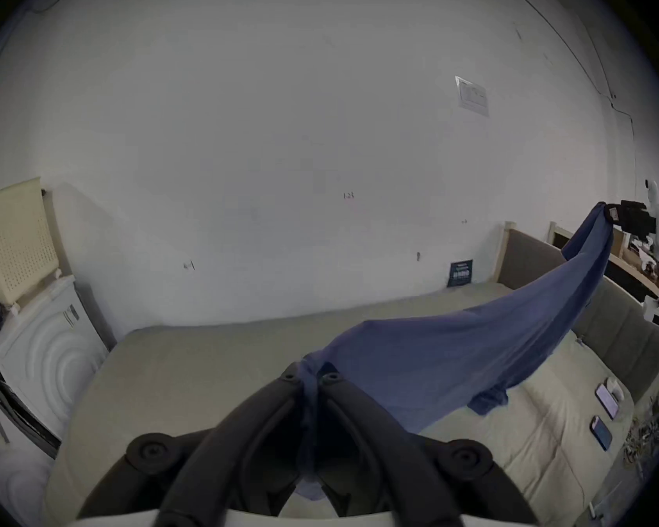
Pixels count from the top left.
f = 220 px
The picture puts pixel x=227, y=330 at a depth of 31 in.
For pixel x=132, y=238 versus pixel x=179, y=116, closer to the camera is pixel x=179, y=116.
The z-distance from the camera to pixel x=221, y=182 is 26 in.
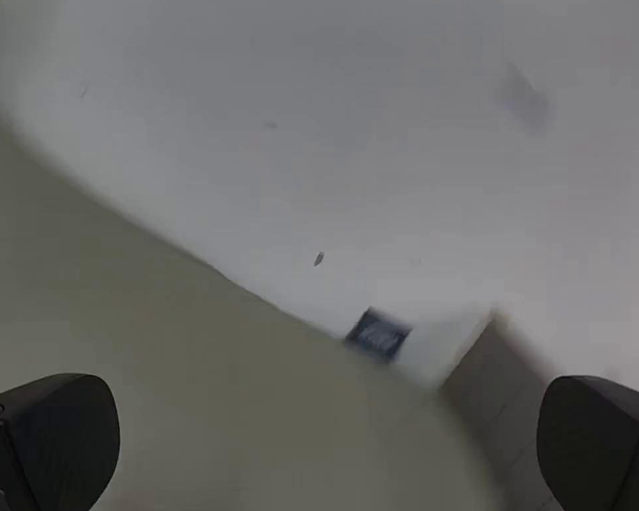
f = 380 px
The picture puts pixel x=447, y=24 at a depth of 39 in.
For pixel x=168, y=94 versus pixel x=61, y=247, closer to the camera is pixel x=61, y=247.
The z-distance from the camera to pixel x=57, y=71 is 38 in.
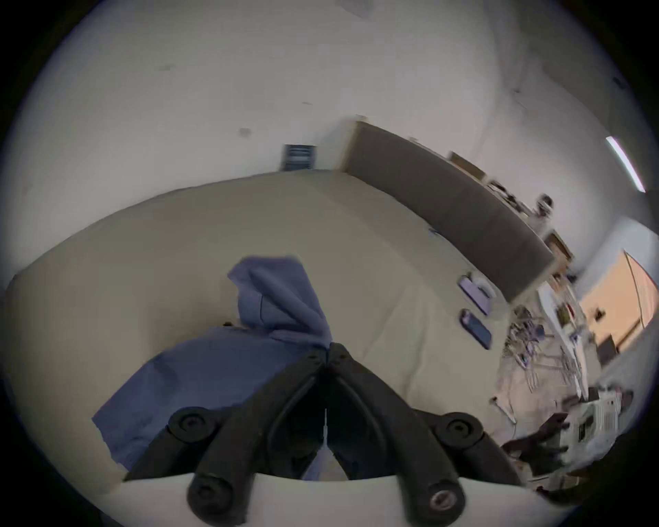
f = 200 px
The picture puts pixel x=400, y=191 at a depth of 32 in.
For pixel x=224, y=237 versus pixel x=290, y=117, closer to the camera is pixel x=224, y=237.
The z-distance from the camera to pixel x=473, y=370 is 15 in.
